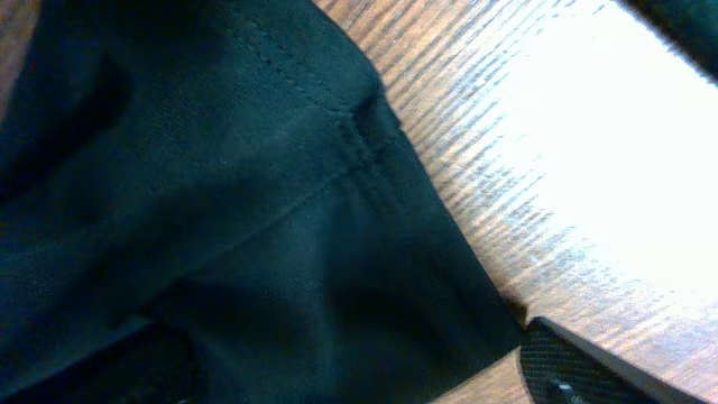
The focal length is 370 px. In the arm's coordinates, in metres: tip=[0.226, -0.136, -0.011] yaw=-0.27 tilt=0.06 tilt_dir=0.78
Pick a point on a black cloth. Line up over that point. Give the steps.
Black cloth: pixel (222, 212)
Spot straight below the gripper: (354, 333)
Offset right in the image: about -0.030 m
Offset up in the image: about 0.035 m
Image right, in the arm's axes = (cos(yaw), sin(yaw)) = (cos(-0.27), sin(-0.27)) = (0.964, -0.267)
Image up, in the arm's axes = (-sin(yaw), cos(yaw)) = (0.267, 0.964)
Move = offset right * image right + offset up * image up = -0.030 * (0.964, -0.267) + 0.035 * (0.267, 0.964) = (-0.020, 0.042) m
Target = tip + move = (0.226, -0.136) + (-0.020, 0.042) = (0.206, -0.094) m
Distance to move = sqrt((-0.020)^2 + 0.042^2) = 0.047 m
Already lined up (within 0.02 m)? 0.047 >= 0.02, so no
